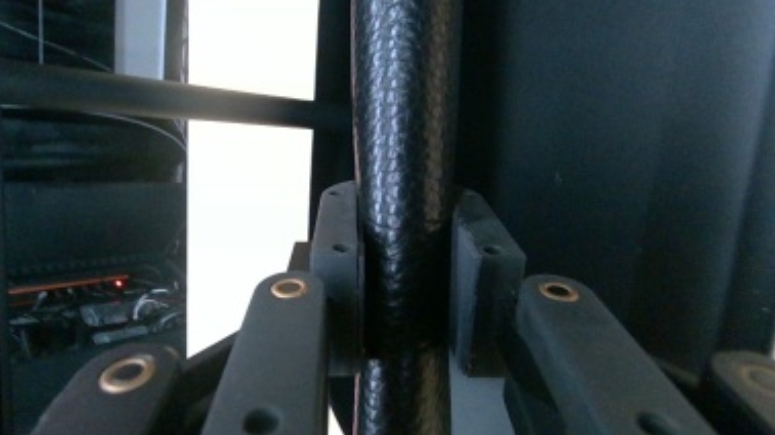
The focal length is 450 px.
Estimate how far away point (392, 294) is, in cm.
8.7
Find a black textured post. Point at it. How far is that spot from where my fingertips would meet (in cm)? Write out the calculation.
Where the fingertips would meet: pixel (392, 224), depth ≈ 11.4 cm
Black textured post: pixel (402, 103), depth ≈ 8.5 cm
Forward = object depth − fingertip depth = 8.5 − 11.4 = -2.9 cm
Right of the fingertips ≈ 0.0 cm
Down from the fingertips ≈ -2.5 cm
Straight-line distance = √(forward² + right² + down²) = √((-2.9)² + 0.0² + (-2.5)²) = 3.8 cm
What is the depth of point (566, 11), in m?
0.145
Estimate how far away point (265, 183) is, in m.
0.292
